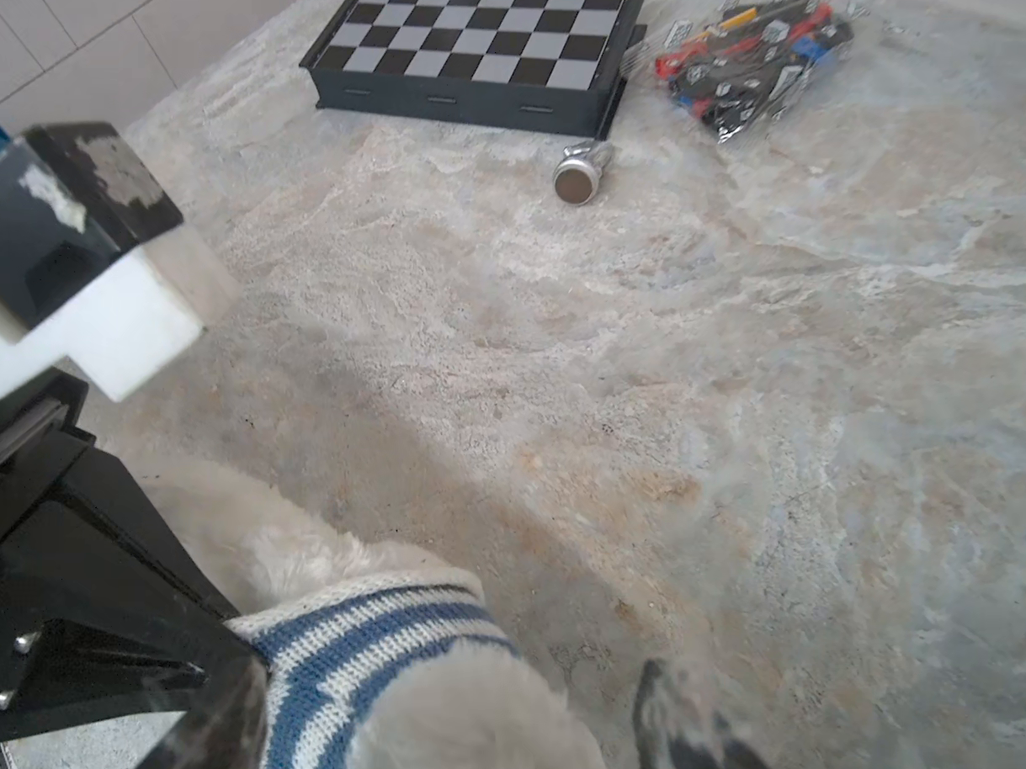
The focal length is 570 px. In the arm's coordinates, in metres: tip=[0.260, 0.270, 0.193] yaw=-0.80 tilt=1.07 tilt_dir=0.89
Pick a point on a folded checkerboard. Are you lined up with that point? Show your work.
Folded checkerboard: pixel (481, 34)
Where the gripper would land, going straight down: (519, 746)
Gap right in the picture: about 0.011 m, after correcting for the viewing angle (in raw pixels, the point is left of the landing spot)
Gap up in the picture: about 0.424 m
Picture right, in the arm's axes = (cos(yaw), sin(yaw)) = (cos(-0.80), sin(-0.80)) = (0.697, -0.717)
Picture up, in the arm's axes = (-sin(yaw), cos(yaw)) = (0.717, 0.697)
Move = gap right * picture right + gap up * picture up = 0.011 * (0.697, -0.717) + 0.424 * (0.717, 0.697) = (0.312, 0.288) m
New position = tip + move = (0.260, 0.270) + (0.312, 0.288) = (0.572, 0.558) m
Distance to move = sqrt(0.312^2 + 0.288^2) = 0.425 m
Lined up (within 0.02 m)? 0.425 >= 0.02, so no
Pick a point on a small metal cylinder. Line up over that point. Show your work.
Small metal cylinder: pixel (578, 172)
Where the gripper would land, going straight down: (519, 746)
Gap right in the picture: about 0.064 m
Gap up in the picture: about 0.285 m
Picture right, in the arm's axes = (cos(yaw), sin(yaw)) = (cos(-0.80), sin(-0.80)) = (0.697, -0.717)
Picture up, in the arm's axes = (-sin(yaw), cos(yaw)) = (0.717, 0.697)
Move = gap right * picture right + gap up * picture up = 0.064 * (0.697, -0.717) + 0.285 * (0.717, 0.697) = (0.249, 0.153) m
New position = tip + move = (0.260, 0.270) + (0.249, 0.153) = (0.509, 0.423) m
Distance to move = sqrt(0.249^2 + 0.153^2) = 0.292 m
Lined up already (within 0.02 m)? 0.292 >= 0.02, so no
